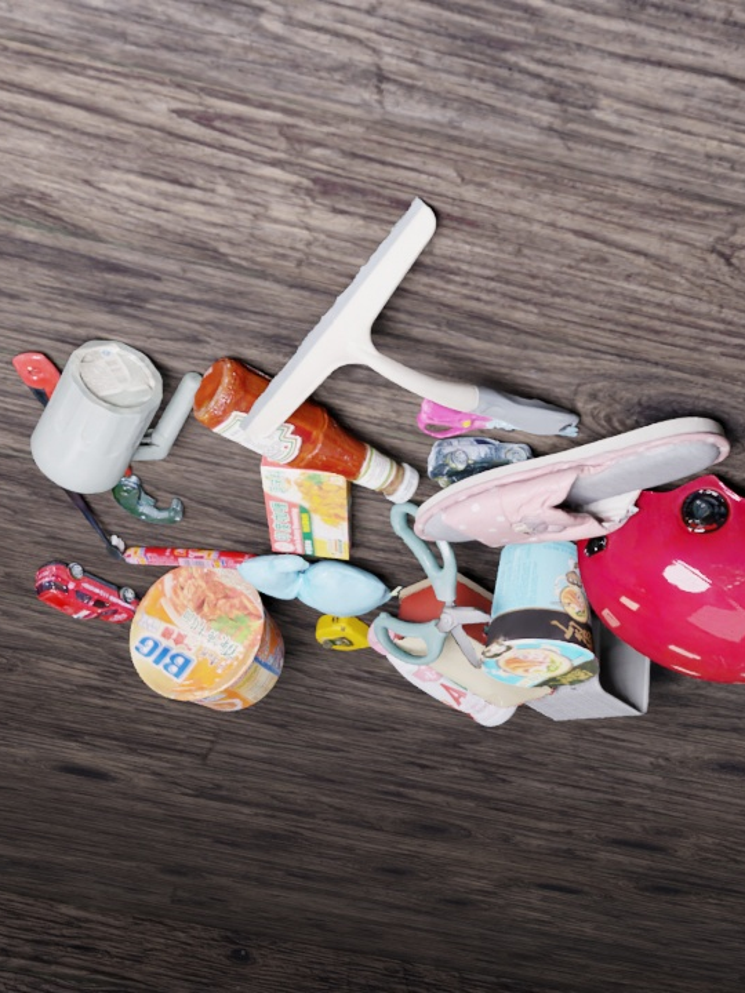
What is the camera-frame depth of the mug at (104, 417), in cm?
104.2
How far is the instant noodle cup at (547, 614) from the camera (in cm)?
119.2
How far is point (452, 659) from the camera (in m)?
1.25
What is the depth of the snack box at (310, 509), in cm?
117.6
